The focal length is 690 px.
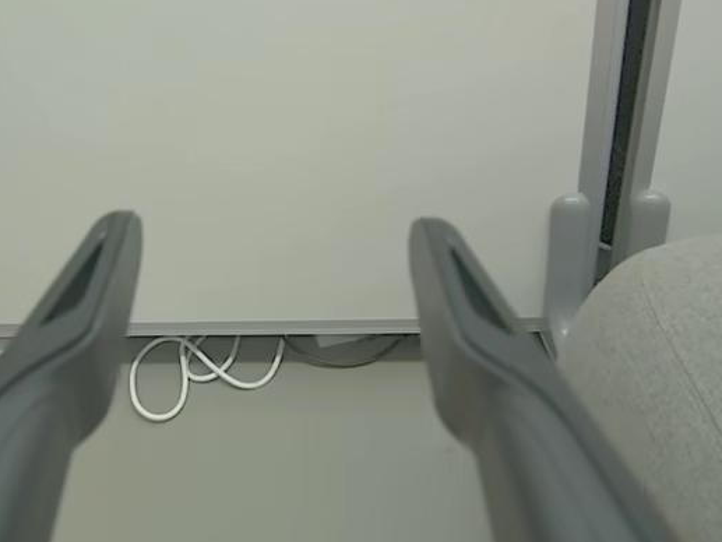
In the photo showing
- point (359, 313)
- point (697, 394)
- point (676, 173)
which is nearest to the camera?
point (697, 394)

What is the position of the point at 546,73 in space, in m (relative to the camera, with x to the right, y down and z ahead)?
(0.184, -0.197, 0.685)

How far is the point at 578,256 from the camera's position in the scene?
79.4 centimetres

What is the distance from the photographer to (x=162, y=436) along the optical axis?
801 millimetres

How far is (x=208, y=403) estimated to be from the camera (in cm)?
84.9

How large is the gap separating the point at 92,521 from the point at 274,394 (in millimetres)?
254

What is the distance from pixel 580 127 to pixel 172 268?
0.483 metres

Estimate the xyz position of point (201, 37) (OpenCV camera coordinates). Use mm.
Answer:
(-160, -237, 659)

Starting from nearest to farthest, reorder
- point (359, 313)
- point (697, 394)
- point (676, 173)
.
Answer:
point (697, 394)
point (676, 173)
point (359, 313)

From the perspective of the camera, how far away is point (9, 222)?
2.544 feet

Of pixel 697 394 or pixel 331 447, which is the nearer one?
pixel 697 394

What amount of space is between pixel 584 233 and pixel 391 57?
0.291 m

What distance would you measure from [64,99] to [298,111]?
254mm

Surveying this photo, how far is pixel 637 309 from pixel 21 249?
26.94 inches

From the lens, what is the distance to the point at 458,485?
743 millimetres

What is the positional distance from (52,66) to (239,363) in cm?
44.1

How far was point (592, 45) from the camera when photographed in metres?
0.670

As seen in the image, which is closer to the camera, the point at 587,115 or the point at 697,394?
the point at 697,394

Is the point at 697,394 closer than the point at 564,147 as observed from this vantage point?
Yes

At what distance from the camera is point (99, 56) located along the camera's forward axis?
669 millimetres

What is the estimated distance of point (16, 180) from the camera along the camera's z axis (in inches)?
29.39

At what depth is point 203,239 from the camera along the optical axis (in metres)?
0.787

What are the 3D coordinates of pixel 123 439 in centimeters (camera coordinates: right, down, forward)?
(-27.8, 19.7, 79.6)
